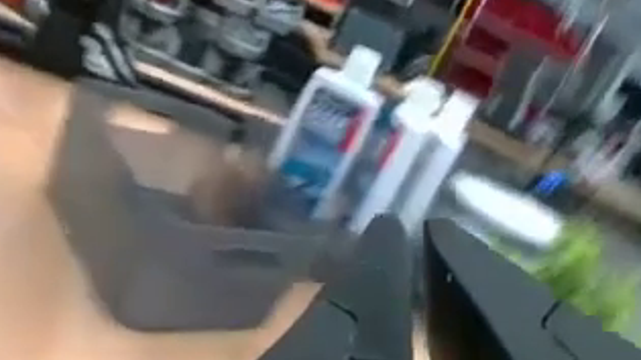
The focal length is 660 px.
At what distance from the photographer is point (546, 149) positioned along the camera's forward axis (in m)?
2.780

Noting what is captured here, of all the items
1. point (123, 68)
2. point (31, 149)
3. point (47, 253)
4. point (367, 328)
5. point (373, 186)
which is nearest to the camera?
point (367, 328)

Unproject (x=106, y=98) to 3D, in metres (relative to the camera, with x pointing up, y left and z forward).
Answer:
(0.063, 0.162, 0.511)

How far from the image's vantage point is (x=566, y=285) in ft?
1.216

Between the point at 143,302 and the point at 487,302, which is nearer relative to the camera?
the point at 487,302

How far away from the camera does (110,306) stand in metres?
0.402

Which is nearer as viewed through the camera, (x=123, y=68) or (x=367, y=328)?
(x=367, y=328)

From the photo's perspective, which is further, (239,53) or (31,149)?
(239,53)

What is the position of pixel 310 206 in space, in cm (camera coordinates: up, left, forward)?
(-2.3, 0.8, 60.4)

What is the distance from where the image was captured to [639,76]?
4.419 m

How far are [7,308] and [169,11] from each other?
2.036 meters

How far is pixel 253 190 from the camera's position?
53.2cm

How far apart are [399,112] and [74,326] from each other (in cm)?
32.0

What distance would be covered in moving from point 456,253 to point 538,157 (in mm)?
2643

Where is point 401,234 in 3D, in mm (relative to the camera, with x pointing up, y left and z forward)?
(-8, -12, 97)

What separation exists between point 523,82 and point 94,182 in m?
4.103

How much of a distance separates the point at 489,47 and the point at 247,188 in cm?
388.0

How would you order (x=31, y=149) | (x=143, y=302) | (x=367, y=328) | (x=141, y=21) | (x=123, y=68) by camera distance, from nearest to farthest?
1. (x=367, y=328)
2. (x=143, y=302)
3. (x=31, y=149)
4. (x=123, y=68)
5. (x=141, y=21)

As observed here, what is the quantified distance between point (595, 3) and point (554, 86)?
0.710 metres

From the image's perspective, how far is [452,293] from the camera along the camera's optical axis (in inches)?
3.29

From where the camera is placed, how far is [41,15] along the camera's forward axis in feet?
2.247

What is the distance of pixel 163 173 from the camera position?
566 millimetres

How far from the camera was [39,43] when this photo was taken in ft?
2.246
